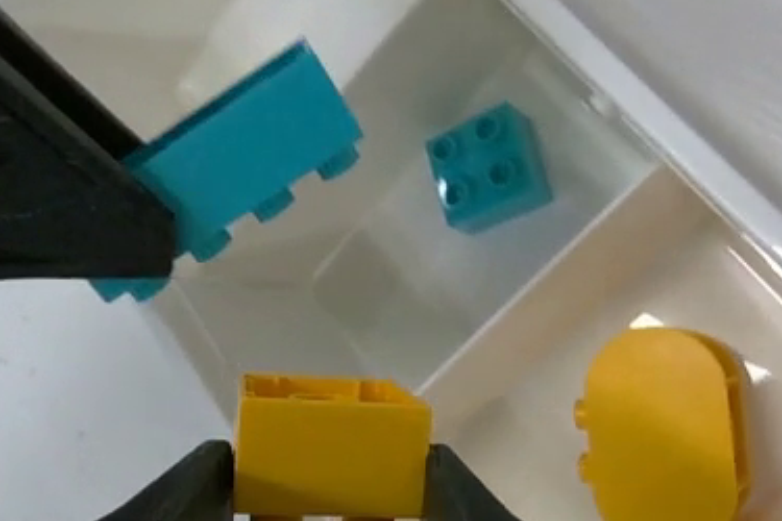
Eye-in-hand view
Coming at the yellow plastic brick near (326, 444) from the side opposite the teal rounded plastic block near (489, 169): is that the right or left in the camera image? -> Left.
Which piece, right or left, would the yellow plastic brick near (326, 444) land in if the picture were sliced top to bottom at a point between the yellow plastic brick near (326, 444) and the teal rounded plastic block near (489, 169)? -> Left.
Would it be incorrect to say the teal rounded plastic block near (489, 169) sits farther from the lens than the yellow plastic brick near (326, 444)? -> No.
